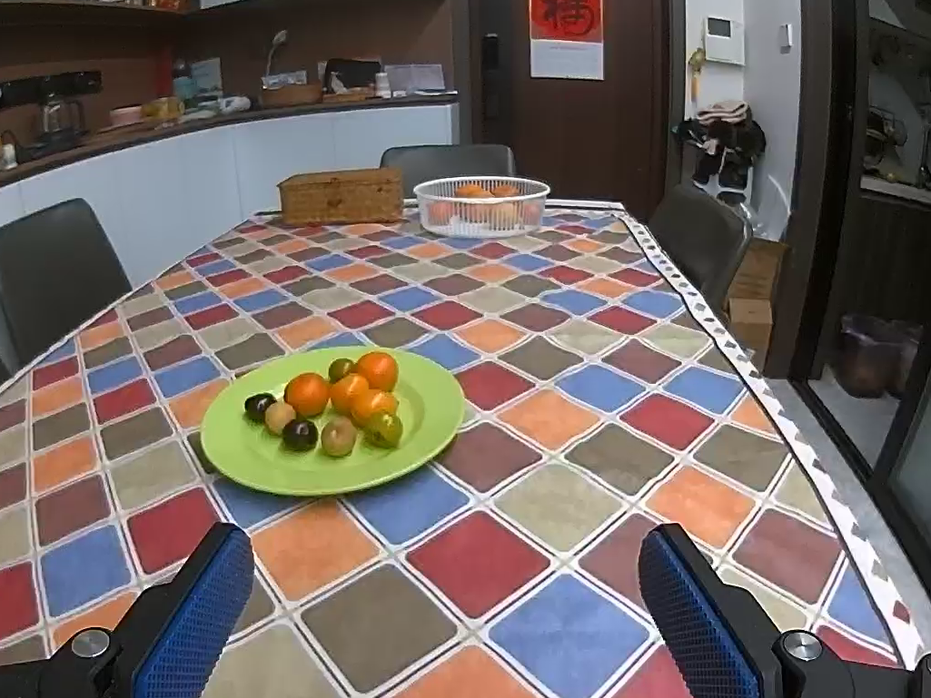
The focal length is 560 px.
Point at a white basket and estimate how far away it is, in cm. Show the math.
Pixel: (482, 206)
Edges: (418, 210), (546, 201)
Size in the image = sqrt((546 - 418)^2 + (210 - 201)^2) = 128 px
True size: about 23.7 cm
Distance from the camera = focal length * true size / size in the image = 560 * 23.7 / 128 = 103.7 cm
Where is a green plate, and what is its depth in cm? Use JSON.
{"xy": [428, 436], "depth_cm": 43.0}
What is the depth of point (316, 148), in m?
2.08
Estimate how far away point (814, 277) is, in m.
1.78
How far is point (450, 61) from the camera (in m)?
2.11
